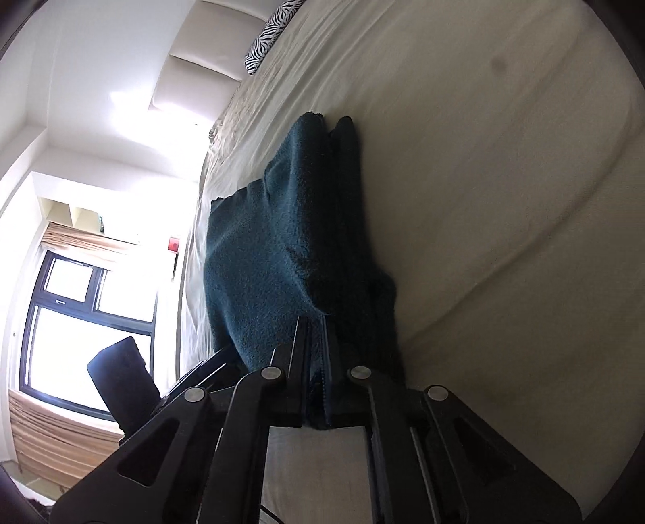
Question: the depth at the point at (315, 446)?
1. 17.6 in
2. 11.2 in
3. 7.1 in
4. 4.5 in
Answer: 3

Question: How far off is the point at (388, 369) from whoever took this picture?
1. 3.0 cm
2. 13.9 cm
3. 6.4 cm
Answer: 2

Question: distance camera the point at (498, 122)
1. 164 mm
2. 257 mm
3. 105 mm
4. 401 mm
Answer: 3

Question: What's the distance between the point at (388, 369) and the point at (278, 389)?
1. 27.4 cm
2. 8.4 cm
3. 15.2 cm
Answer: 2

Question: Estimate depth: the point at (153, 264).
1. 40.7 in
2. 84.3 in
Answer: 2

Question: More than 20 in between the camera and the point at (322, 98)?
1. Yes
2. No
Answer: 2

